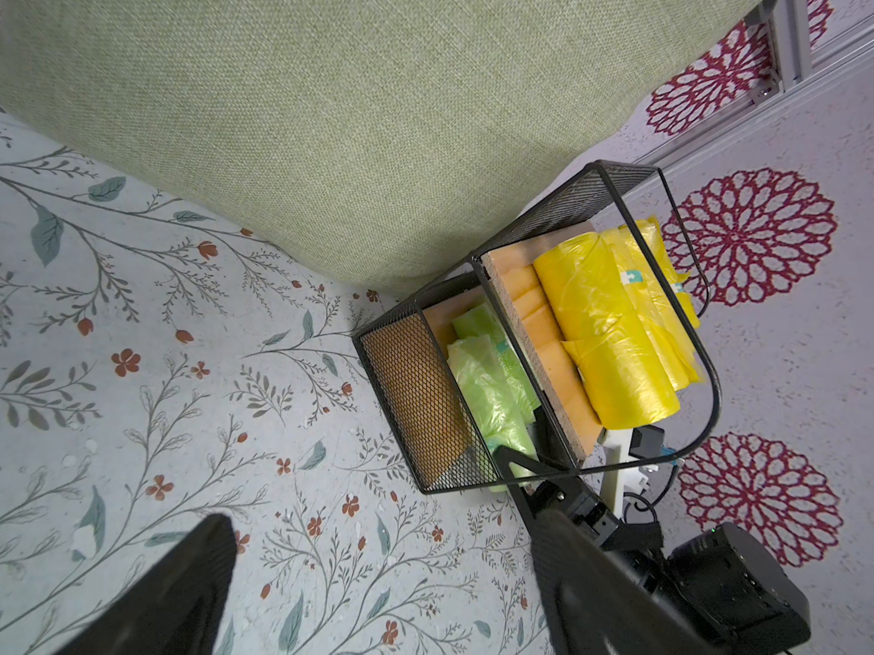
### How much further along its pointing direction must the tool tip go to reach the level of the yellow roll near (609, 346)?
Still 0.158 metres.

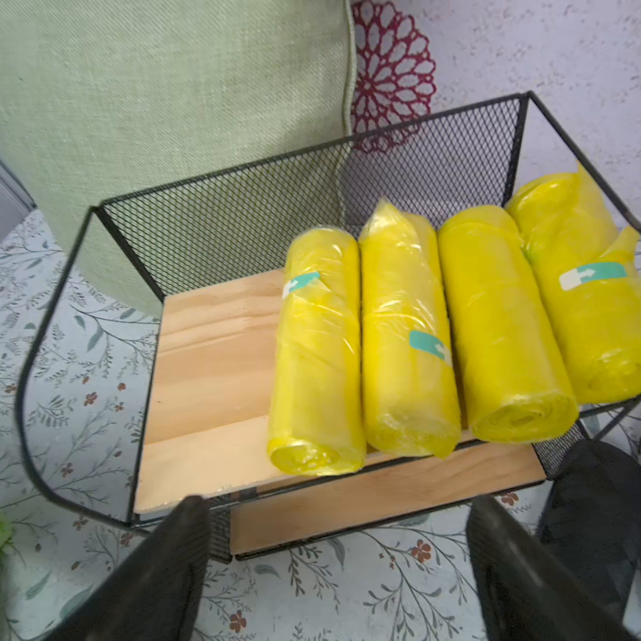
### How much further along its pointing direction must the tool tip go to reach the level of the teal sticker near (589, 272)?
Still 0.112 metres.

